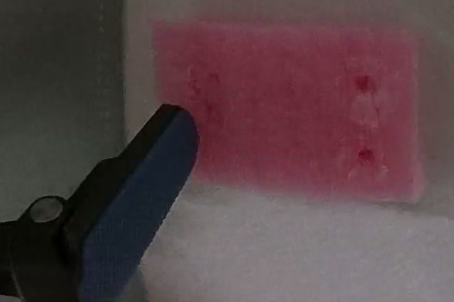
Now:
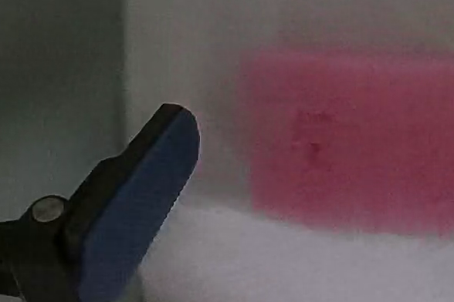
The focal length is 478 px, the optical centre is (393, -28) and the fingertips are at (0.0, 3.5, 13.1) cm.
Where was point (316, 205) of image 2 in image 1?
[298, 183]
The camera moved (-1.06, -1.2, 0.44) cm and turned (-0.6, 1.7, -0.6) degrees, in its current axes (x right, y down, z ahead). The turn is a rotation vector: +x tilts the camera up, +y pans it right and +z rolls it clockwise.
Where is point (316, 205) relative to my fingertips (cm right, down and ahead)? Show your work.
Same point in image 1: (298, 183)
Lens distortion: too large to triangulate
Depth by eye ≈ 12.1 cm
Right of the camera ≈ -2.2 cm
Down from the camera ≈ 6.5 cm
From the fingertips = (right, down, depth) - fingertips = (-2.2, 6.5, 12.1) - (0.0, 3.5, 13.1) = (-2.2, 3.0, -1.0) cm
Would the fingertips close on that exact spot? no
